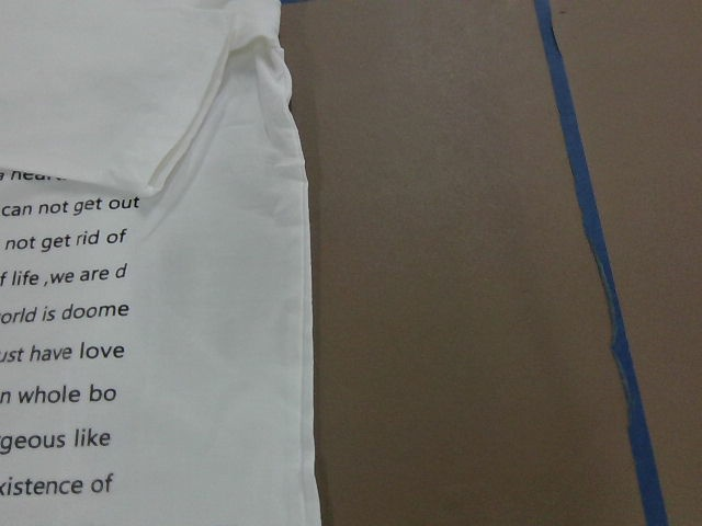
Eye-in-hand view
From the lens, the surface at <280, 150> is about 30.6cm away.
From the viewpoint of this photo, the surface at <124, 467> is 25.7cm away.
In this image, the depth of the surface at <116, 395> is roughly 26.8cm.
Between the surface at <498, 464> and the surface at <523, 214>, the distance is 13.4cm.
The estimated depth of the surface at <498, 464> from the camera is 24.7cm.
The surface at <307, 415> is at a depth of 26.1cm.
